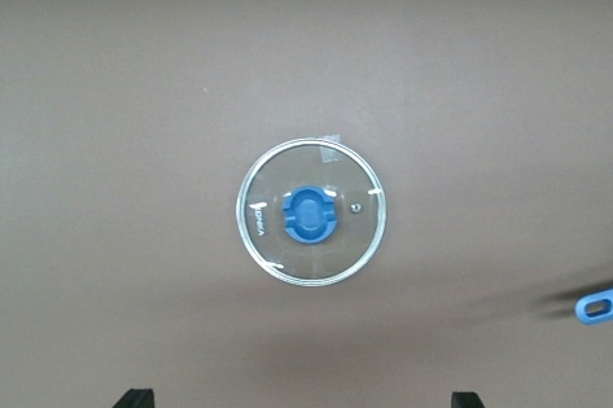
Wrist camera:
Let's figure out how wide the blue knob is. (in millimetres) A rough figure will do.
54 millimetres
